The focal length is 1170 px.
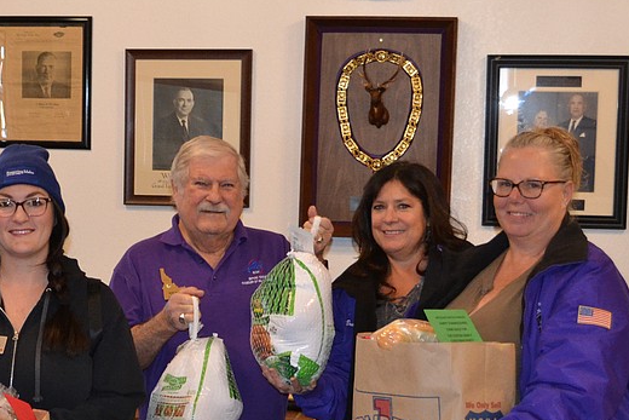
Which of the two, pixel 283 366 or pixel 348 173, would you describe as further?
pixel 348 173

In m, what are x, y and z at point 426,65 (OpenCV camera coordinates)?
(0.35, -0.46, 3.87)

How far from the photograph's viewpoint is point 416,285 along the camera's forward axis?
2640 mm

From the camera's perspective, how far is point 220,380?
7.67 ft

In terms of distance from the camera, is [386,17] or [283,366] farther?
[386,17]

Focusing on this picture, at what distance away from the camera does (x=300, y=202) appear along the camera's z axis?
389 cm

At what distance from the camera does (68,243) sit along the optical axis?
398 centimetres

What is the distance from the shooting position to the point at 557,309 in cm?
208

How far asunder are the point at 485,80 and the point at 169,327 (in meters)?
1.77

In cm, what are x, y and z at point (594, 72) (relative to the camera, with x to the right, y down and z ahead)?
(87, -43, 384)

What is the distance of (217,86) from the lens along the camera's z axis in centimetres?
392

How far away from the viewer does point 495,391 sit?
2.00m

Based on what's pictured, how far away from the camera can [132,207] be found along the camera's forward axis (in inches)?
156

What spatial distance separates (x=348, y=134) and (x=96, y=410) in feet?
6.12

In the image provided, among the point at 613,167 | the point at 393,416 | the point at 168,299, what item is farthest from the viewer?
the point at 613,167

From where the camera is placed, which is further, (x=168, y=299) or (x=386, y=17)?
(x=386, y=17)

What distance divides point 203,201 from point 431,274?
55 cm

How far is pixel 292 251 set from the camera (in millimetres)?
2468

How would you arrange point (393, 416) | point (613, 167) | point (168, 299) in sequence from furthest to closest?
point (613, 167) → point (168, 299) → point (393, 416)

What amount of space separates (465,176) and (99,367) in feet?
6.32

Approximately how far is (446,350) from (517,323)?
25 centimetres

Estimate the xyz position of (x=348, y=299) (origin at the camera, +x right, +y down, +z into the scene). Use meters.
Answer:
(0.08, 0.20, 2.62)

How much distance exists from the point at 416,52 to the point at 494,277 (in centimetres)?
170
